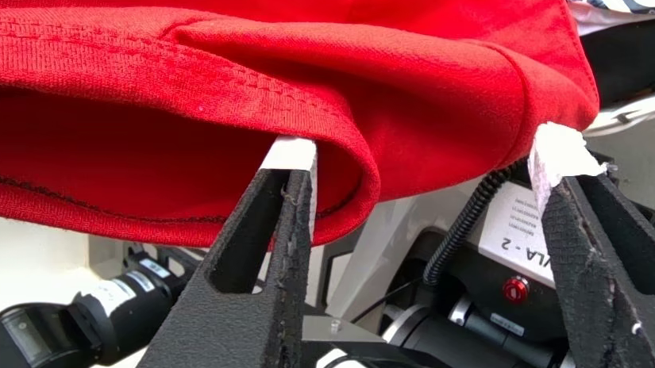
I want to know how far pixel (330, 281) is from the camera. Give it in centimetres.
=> I'd estimate 75.5cm.
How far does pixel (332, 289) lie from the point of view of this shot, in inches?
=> Roughly 29.7in from the viewpoint.
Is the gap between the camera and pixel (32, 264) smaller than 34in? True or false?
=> False.
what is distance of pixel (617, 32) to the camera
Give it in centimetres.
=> Estimated at 36.3cm.
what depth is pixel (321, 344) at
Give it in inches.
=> Pixel (321, 344) sits about 18.9in away.
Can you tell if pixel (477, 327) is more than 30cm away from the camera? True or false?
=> True.
